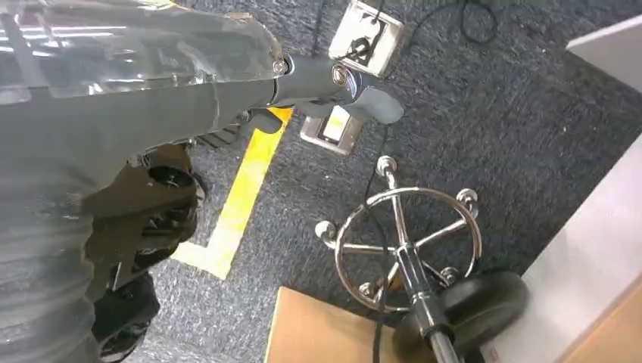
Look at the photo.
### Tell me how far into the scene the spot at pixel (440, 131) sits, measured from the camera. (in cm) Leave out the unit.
71.1

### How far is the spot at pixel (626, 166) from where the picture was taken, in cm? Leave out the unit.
71.9

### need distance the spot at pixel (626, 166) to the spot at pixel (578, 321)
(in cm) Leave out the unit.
35.7

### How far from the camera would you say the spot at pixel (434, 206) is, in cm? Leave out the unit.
76.3

